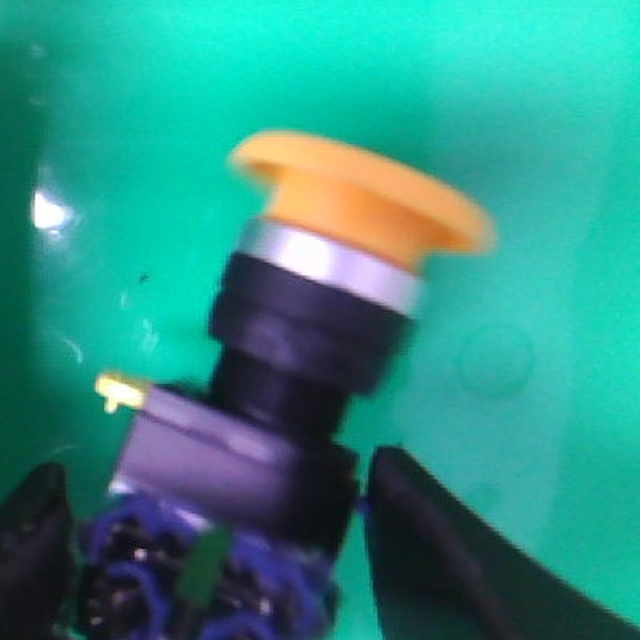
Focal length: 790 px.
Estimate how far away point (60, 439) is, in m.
0.15
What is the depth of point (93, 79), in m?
0.14
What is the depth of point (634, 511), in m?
0.16
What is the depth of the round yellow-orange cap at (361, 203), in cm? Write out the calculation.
Real size: about 1.2 cm
Edge pixels: (346, 244), (379, 155)
Apparent size = sqrt((379 - 346)^2 + (244 - 155)^2) = 95 px
Depth = focal length * real size / apparent size = 790 * 1.2 / 95 = 10.0 cm
